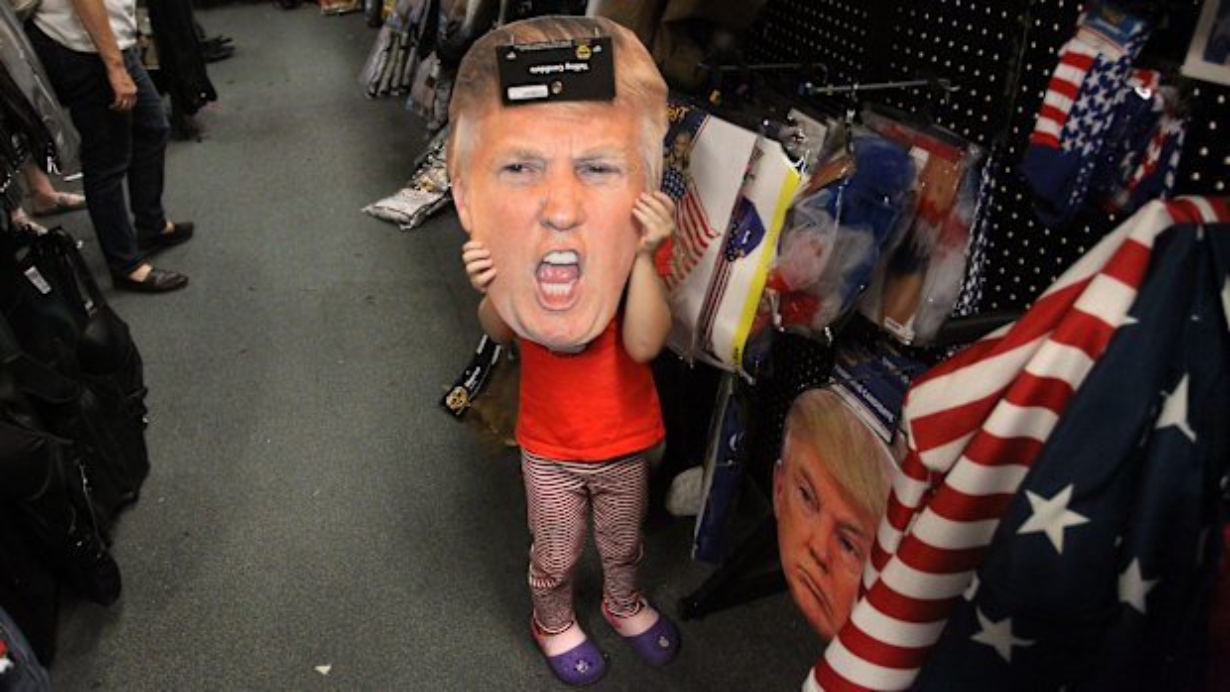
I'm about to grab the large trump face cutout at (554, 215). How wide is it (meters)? 0.25 m
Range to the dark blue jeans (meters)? 3.27 m
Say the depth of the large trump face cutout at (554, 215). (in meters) 1.69 m
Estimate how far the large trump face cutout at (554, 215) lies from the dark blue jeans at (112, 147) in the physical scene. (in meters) 2.08 m
